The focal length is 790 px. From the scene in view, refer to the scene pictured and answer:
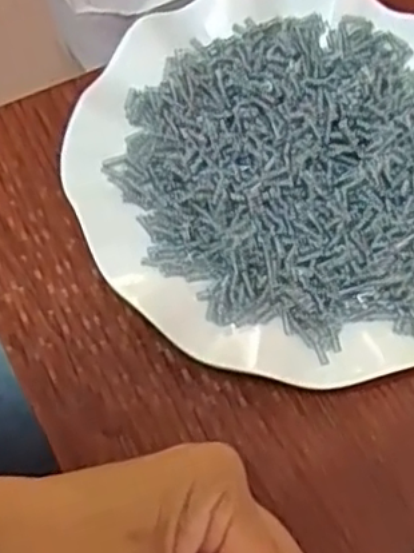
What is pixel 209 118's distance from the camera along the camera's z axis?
1.108 feet

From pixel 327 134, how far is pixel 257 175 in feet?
0.125

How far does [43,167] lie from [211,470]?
0.559ft

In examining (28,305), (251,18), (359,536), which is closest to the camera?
(359,536)

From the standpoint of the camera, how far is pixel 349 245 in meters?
0.318

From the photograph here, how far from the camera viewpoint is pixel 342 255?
316 millimetres

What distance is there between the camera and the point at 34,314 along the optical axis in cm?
32.2

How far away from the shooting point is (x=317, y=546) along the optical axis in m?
0.292

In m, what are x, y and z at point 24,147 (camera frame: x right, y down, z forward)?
(-0.078, -0.055, 0.345)

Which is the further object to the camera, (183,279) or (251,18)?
(251,18)

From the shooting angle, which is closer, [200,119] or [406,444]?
[406,444]

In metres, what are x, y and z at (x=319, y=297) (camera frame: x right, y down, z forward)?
(0.045, 0.008, 0.309)

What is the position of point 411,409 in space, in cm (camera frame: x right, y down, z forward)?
(8.2, 5.3, 31.0)

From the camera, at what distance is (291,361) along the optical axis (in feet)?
0.965

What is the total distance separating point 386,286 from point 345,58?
11.1 centimetres

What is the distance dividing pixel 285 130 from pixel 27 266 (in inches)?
4.81

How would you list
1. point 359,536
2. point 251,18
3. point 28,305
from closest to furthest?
point 359,536 < point 28,305 < point 251,18

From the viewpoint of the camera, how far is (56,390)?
0.309 m

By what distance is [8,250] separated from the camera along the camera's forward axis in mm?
330

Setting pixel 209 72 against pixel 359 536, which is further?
pixel 209 72

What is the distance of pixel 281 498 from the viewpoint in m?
0.300

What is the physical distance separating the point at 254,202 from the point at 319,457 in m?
0.106

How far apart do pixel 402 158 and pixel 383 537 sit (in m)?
0.155
